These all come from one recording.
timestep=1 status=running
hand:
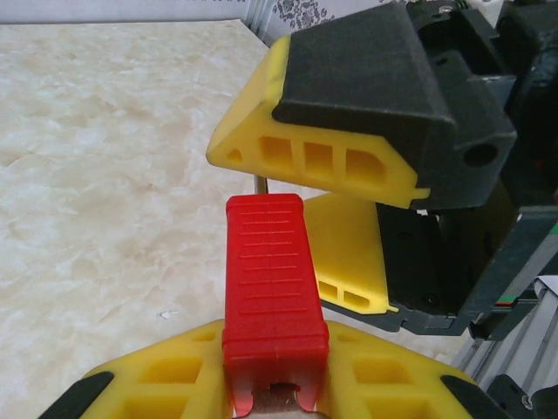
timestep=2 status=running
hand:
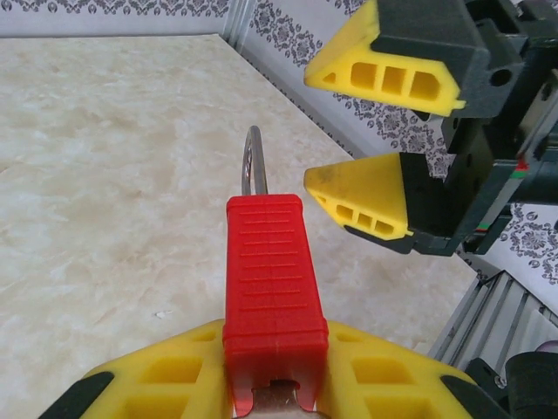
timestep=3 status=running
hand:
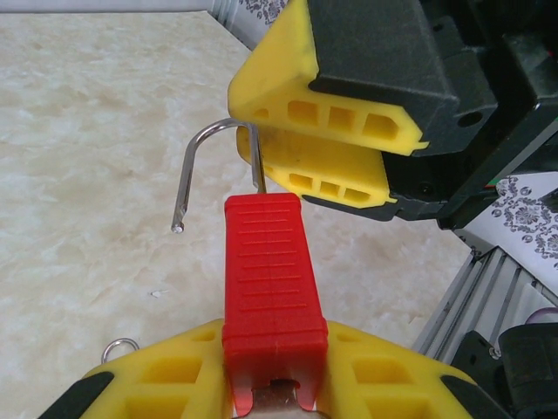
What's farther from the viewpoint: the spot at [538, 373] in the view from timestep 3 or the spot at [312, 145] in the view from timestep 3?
spot at [538, 373] in the view from timestep 3
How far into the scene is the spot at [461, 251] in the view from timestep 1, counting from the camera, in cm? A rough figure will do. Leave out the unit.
11
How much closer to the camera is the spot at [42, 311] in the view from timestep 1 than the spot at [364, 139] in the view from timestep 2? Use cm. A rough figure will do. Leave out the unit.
38
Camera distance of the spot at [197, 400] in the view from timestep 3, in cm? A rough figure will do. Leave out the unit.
6
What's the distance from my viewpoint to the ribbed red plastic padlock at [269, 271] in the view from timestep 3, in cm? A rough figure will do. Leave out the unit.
8
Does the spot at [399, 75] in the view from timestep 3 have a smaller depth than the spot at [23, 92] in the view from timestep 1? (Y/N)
Y
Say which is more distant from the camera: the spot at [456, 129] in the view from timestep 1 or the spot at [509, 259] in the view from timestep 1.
spot at [509, 259] in the view from timestep 1
